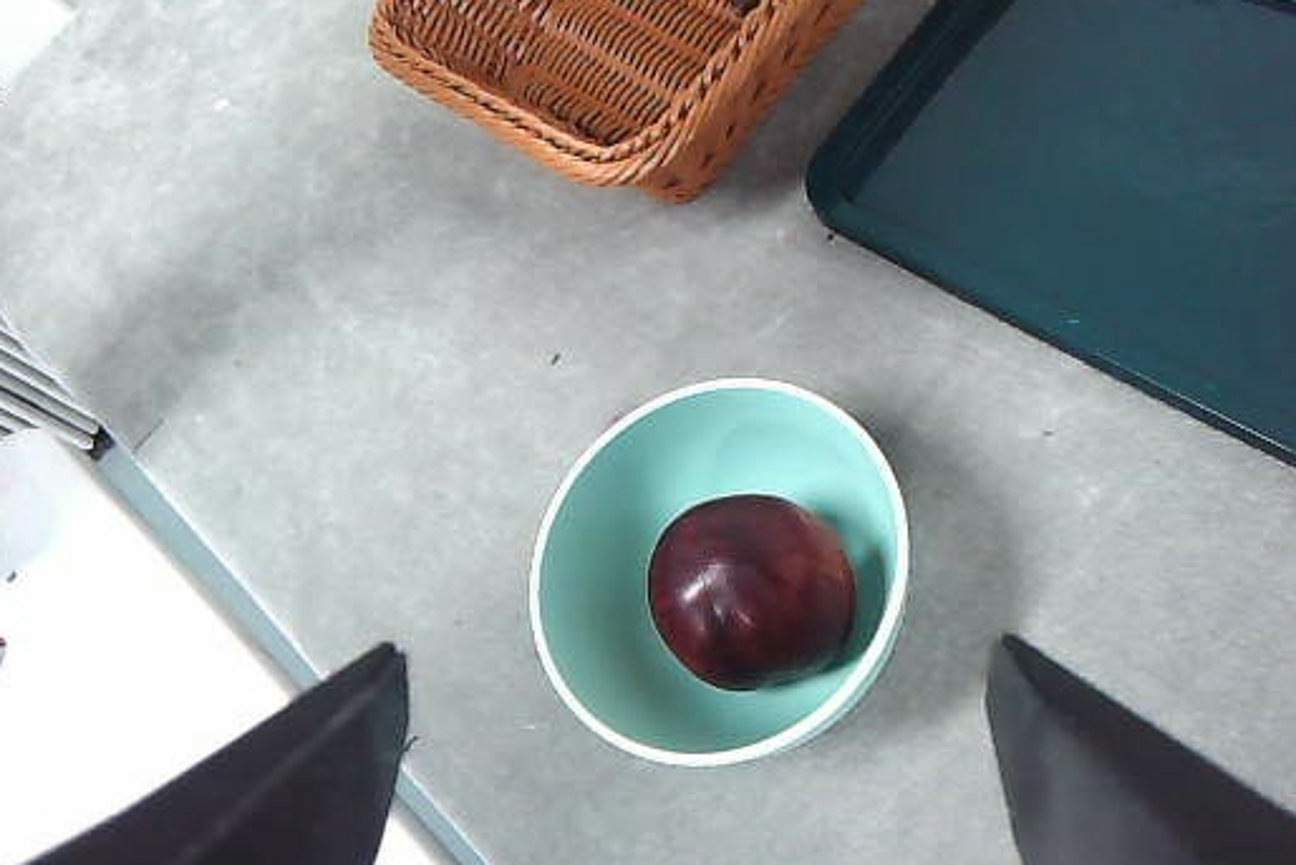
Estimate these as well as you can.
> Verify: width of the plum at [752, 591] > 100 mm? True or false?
false
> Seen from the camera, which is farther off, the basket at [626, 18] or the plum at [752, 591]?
the basket
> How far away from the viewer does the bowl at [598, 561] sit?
375 mm
